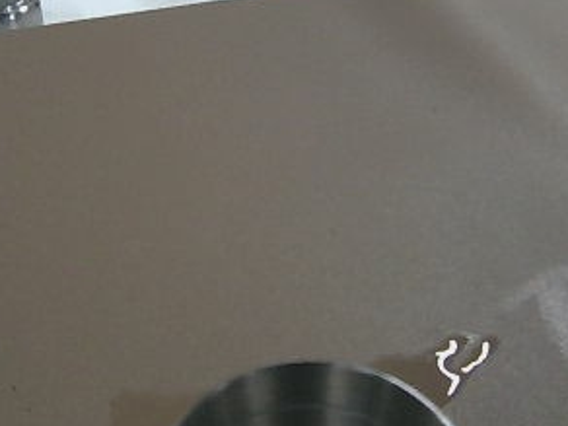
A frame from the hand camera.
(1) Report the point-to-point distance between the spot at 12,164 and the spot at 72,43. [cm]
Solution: About 9.9 cm.
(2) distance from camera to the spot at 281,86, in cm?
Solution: About 42.3 cm.
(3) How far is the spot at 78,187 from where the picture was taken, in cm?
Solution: About 36.4 cm.
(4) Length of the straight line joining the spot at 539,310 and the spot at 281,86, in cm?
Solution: About 16.7 cm.
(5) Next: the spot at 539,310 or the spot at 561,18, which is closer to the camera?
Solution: The spot at 539,310.
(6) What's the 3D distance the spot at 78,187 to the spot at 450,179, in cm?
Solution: About 15.1 cm.
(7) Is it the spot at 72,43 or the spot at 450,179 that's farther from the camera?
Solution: The spot at 72,43.
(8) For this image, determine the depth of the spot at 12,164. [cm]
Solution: About 37.4 cm.
